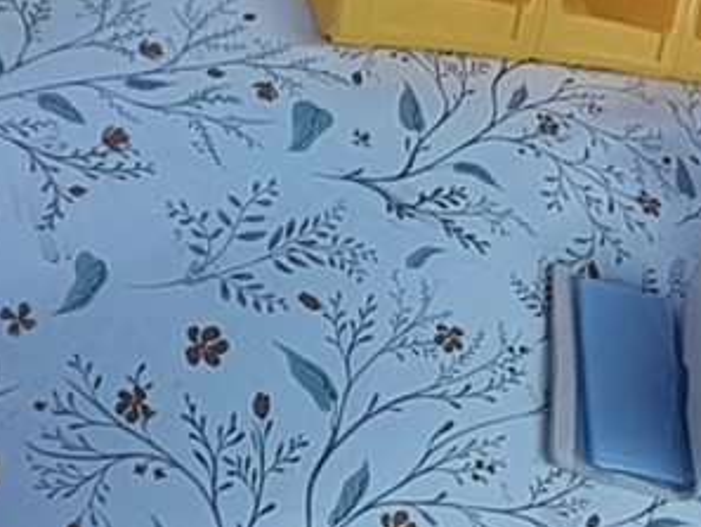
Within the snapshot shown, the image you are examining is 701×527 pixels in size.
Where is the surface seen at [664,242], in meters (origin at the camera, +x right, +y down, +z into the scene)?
(0.177, -0.012, 0.430)

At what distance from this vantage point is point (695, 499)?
346mm

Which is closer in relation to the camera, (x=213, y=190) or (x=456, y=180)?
(x=213, y=190)

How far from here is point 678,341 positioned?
37.7 centimetres

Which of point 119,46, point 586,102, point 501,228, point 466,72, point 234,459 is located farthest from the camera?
point 586,102

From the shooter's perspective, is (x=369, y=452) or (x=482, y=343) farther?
(x=482, y=343)

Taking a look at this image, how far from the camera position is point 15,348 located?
0.847 ft

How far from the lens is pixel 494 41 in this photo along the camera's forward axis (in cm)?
40.0

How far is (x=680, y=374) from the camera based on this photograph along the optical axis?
36.4 cm

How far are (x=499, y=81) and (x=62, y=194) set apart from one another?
252 millimetres

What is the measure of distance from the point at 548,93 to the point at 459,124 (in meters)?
0.080

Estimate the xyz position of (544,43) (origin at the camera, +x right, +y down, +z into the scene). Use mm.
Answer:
(103, -119, 413)

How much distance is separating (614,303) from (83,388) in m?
0.241

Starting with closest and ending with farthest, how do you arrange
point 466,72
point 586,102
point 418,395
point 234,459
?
point 234,459, point 418,395, point 466,72, point 586,102

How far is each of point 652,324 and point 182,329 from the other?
0.733 ft

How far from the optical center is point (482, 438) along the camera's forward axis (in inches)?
12.48

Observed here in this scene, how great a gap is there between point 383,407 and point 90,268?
4.78 inches

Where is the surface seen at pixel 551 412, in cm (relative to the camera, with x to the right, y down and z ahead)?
(8.6, 6.5, 33.7)

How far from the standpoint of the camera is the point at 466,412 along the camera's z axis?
1.050 feet

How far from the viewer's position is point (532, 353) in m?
0.350

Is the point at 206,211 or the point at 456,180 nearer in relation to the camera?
the point at 206,211

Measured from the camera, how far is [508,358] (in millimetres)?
342

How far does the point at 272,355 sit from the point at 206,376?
28 mm
